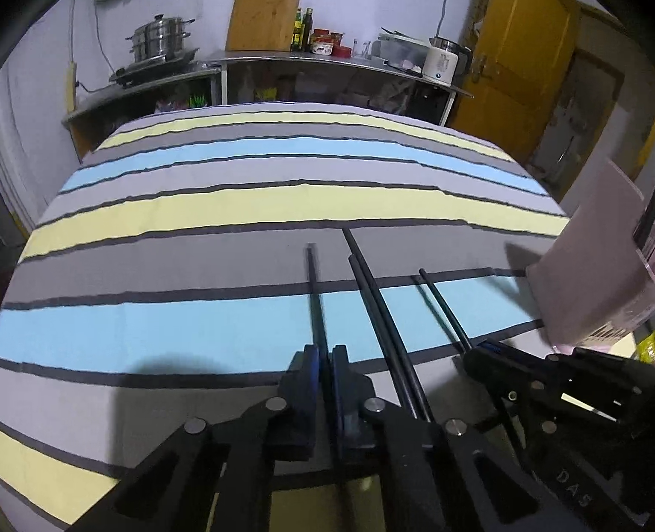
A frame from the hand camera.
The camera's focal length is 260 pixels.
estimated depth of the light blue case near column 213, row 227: not in frame
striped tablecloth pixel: column 201, row 207
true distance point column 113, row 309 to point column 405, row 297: 184 mm
